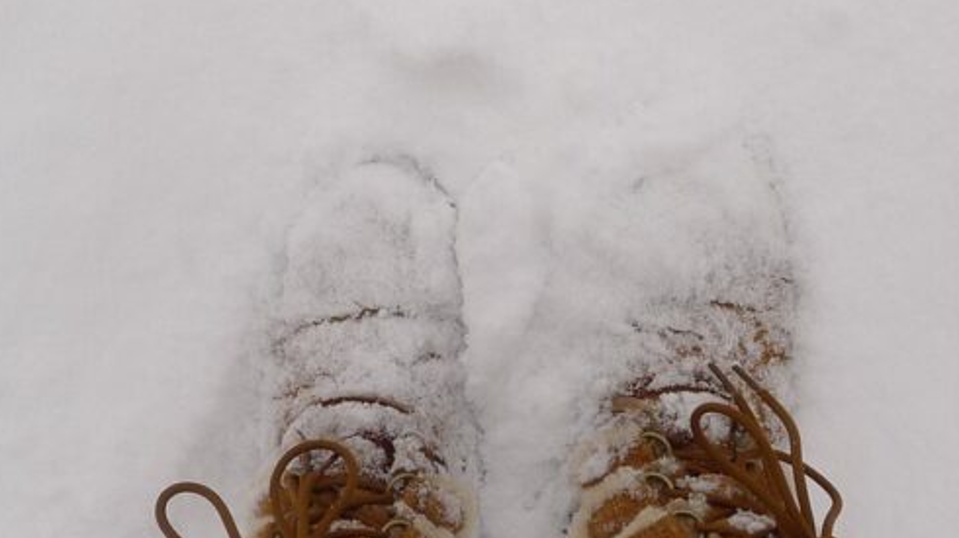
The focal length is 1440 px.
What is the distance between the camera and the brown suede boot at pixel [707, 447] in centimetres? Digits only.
67.8
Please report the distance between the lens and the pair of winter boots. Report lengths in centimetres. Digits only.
69.3
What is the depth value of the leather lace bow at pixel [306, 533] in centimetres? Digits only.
64.8
